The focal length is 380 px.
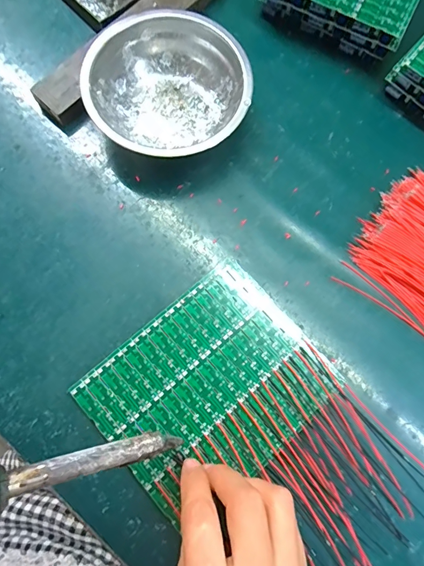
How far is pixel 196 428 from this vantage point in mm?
260

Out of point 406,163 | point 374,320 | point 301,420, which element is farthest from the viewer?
point 406,163

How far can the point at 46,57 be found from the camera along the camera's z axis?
1.121 ft

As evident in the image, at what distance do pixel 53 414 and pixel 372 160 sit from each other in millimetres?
325

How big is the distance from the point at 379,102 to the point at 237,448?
31.5 cm

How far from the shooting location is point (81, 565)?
0.962 feet

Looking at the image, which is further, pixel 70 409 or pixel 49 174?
pixel 49 174

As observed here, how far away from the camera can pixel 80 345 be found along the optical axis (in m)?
0.285

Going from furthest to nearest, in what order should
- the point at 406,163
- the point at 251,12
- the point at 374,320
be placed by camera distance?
the point at 251,12, the point at 406,163, the point at 374,320

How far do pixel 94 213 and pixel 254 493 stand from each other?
232 mm

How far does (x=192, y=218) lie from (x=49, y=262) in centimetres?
11.7

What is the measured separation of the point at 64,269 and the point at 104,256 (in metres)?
0.032

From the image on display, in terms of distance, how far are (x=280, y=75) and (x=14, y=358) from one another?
32.5cm

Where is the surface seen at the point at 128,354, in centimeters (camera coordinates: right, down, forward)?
(-5.9, 5.1, 27.0)

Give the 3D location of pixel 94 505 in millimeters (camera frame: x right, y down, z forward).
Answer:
(-80, 151, 258)

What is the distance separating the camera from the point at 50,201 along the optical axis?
0.310 meters

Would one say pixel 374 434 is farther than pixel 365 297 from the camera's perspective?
No

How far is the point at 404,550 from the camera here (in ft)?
0.838

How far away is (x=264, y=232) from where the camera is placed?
0.311 metres

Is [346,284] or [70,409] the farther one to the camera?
[346,284]

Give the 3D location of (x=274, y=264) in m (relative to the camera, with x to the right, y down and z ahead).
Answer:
(0.050, -0.014, 0.305)

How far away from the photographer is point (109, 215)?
309mm

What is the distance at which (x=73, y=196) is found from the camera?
31.3 centimetres
